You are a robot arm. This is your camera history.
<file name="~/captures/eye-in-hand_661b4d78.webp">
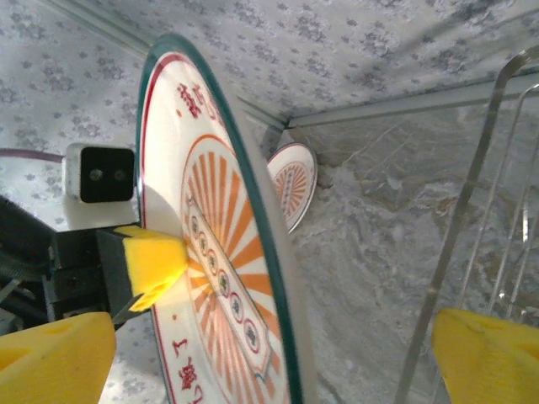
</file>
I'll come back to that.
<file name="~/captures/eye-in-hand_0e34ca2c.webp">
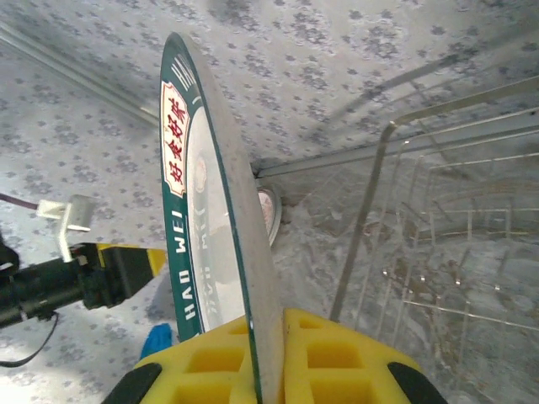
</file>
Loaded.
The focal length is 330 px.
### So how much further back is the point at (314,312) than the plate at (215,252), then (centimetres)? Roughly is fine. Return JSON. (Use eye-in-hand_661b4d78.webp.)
{"estimate_cm": 33}

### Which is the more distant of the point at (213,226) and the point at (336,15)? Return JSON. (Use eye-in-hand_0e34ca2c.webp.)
{"estimate": "point at (336,15)"}

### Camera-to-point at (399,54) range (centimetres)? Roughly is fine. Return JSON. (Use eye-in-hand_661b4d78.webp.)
{"estimate_cm": 40}

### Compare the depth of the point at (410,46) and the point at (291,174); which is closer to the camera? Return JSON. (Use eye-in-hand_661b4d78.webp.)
{"estimate": "point at (410,46)"}

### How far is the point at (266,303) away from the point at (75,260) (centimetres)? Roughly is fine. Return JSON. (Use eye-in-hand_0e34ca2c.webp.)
{"estimate_cm": 39}

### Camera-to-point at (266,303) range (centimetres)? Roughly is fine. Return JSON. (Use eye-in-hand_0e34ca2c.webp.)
{"estimate_cm": 6}

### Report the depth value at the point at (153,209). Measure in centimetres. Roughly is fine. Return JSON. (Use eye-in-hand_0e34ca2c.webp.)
{"estimate_cm": 77}

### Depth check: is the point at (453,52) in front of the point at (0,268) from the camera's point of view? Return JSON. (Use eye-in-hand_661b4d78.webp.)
{"estimate": false}

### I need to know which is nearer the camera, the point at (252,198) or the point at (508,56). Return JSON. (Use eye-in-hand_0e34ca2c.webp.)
{"estimate": "point at (252,198)"}

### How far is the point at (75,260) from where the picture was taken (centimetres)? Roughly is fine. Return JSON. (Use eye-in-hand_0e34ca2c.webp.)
{"estimate_cm": 38}

